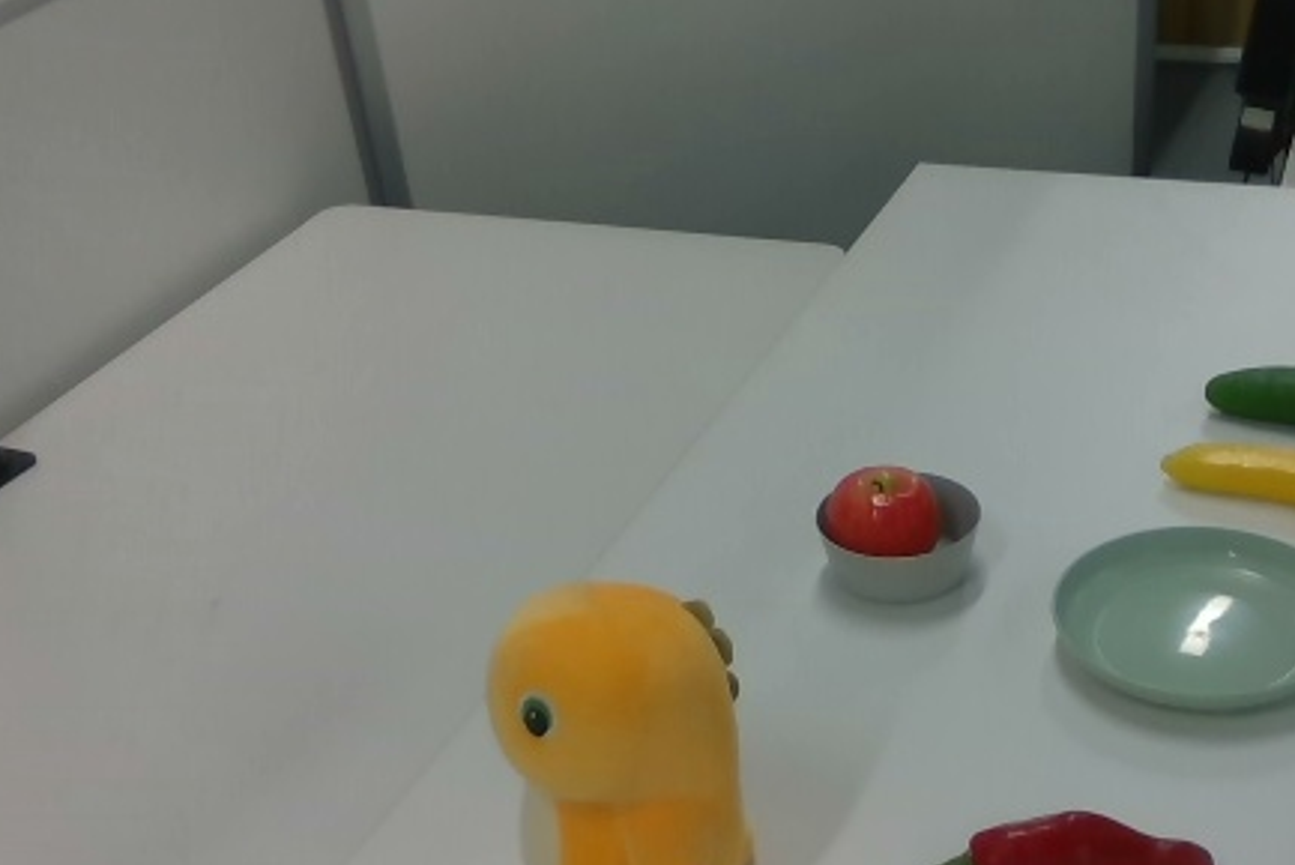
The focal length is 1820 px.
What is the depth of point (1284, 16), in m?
0.912
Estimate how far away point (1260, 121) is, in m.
0.962
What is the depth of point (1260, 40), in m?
0.920
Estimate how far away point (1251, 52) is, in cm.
92.4
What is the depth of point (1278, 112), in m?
0.956
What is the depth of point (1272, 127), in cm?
96.1
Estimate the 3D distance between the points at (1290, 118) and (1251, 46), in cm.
13.4
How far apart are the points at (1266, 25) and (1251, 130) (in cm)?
5.7
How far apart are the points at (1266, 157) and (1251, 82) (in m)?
0.050
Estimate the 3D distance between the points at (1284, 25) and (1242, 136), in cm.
6.5
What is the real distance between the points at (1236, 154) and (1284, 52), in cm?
6.4
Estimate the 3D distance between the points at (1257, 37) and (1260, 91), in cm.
2.6
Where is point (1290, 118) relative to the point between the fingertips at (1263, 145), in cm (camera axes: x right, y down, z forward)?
2.3, -2.4, 2.9
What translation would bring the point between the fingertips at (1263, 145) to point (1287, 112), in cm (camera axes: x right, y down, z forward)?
2.1, -2.7, 2.8
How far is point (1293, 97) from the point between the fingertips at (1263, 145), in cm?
4.6
